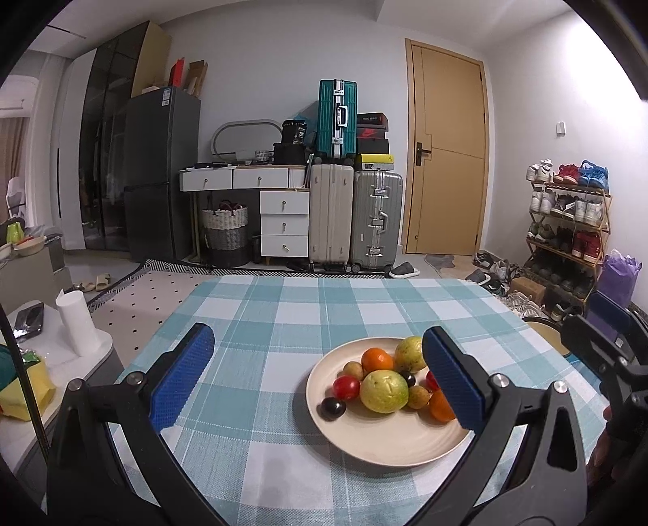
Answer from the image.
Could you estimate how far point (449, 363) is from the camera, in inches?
around 3.2 inches
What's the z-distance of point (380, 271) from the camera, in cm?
around 202.9 centimetres
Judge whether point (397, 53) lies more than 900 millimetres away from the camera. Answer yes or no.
yes
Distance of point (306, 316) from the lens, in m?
around 0.487 metres
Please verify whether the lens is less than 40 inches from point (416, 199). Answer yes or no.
no
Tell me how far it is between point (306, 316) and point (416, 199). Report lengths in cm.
around 228.6 centimetres
